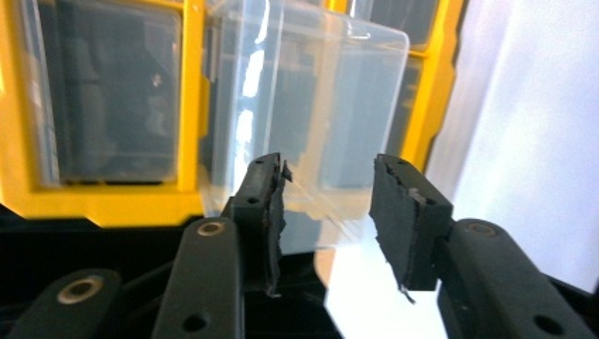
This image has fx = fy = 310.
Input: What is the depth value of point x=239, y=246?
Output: 2.8 inches
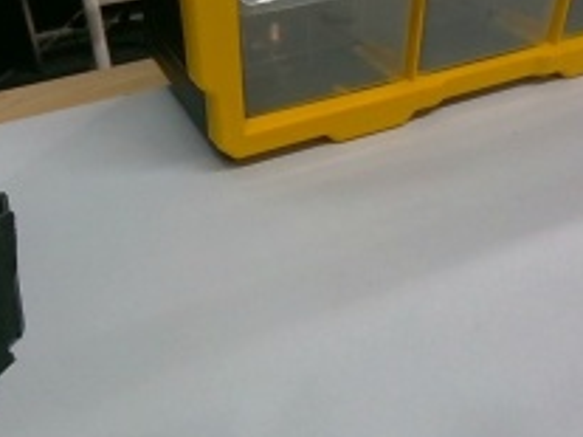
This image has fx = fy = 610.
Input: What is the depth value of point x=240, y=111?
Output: 13.3 inches
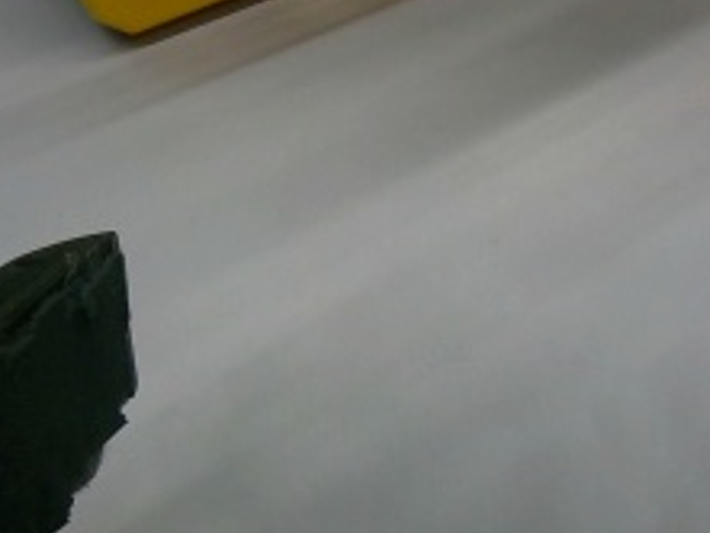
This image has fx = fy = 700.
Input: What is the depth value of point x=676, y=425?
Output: 6.1 inches
